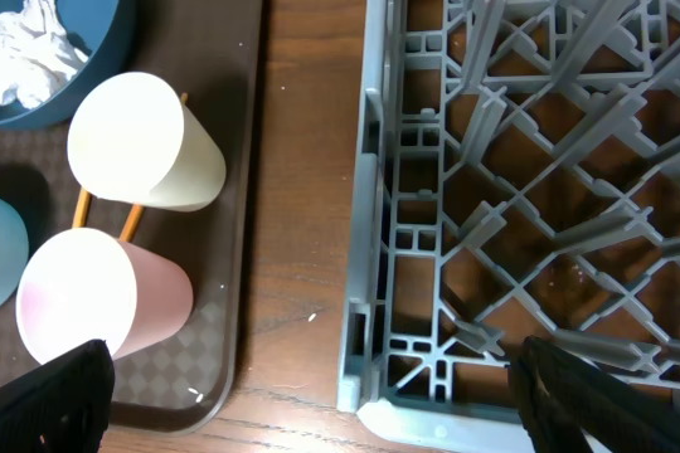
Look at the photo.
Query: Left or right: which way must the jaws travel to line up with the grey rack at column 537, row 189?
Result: Right.
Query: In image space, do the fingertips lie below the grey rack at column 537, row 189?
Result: Yes.
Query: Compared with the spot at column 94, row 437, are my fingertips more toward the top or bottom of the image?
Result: Top.
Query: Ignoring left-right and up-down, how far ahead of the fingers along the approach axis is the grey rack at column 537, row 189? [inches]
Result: Roughly 6.5 inches.
